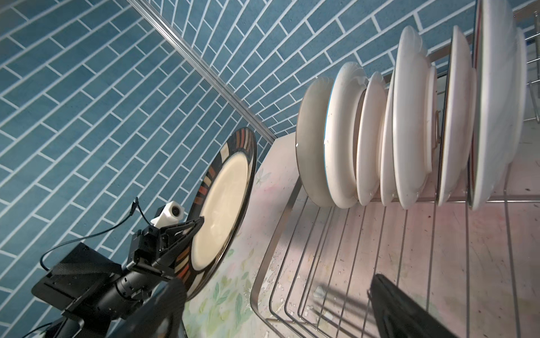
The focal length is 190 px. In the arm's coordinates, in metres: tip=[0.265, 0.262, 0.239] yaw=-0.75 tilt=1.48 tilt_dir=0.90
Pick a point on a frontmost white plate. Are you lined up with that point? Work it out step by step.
Frontmost white plate: pixel (368, 151)
Spot straight below the gripper: below the image
Error right in the image ≈ 0.079 m
Error up in the image ≈ 0.147 m
Image right, in the arm's axes = (cos(yaw), sin(yaw)) = (cos(-0.75), sin(-0.75)) = (0.732, -0.682)
Image up, in the arm's axes = (-sin(yaw), cos(yaw)) = (0.682, 0.732)
Move = error right × image right + error up × image up = 0.079 × (0.732, -0.682) + 0.147 × (0.682, 0.732) = (0.158, 0.054) m
Goal = tip + move = (0.265, 0.262) + (0.158, 0.054) = (0.423, 0.316) m
Length of the move = √(0.158² + 0.054²) = 0.167 m
Lined up (within 0.02 m)? 0.167 ≥ 0.02, so no
